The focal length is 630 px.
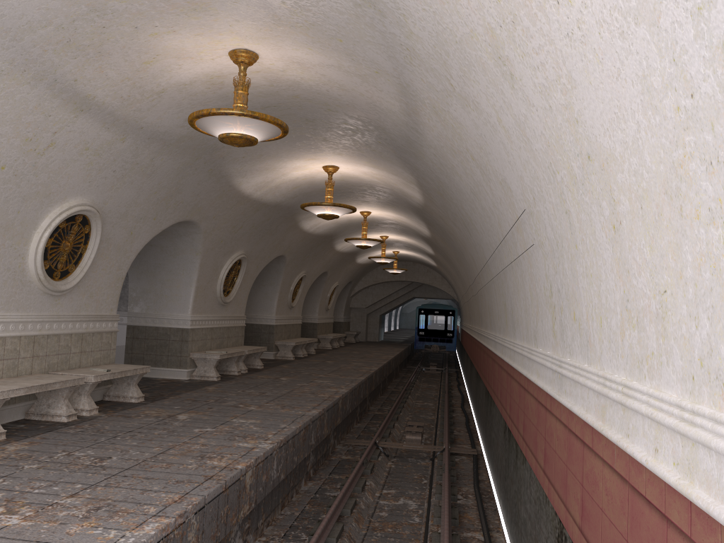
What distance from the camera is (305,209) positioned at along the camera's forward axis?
11.3 m

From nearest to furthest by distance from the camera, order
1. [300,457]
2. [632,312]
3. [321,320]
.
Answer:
[632,312] < [300,457] < [321,320]

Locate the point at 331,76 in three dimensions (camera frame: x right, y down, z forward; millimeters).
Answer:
(-322, -2048, 6568)

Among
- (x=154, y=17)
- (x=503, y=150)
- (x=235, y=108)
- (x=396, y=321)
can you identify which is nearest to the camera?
(x=503, y=150)

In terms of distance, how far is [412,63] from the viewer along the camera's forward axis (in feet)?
16.1

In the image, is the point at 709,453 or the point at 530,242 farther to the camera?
the point at 530,242

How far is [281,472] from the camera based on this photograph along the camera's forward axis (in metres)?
6.94

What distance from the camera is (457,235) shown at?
36.4 feet

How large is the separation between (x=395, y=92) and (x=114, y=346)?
593 cm

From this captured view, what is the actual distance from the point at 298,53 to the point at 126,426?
4558mm

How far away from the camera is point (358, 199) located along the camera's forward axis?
14.2 m

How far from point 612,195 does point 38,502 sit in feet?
13.9

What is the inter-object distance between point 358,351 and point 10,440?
58.4ft

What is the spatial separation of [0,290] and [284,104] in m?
3.92

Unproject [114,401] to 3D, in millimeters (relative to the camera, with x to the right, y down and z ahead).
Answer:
(-3510, 1853, 8906)

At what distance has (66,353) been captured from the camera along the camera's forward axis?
815 cm

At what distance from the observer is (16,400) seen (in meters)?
7.24

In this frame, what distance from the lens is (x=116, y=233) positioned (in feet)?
28.8

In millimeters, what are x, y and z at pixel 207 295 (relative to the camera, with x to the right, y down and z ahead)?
(-3147, 497, 12773)

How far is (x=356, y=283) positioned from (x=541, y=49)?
27484 mm

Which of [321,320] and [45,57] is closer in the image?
[45,57]

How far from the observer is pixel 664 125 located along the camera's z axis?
173cm

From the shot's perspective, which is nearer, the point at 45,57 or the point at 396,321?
the point at 45,57
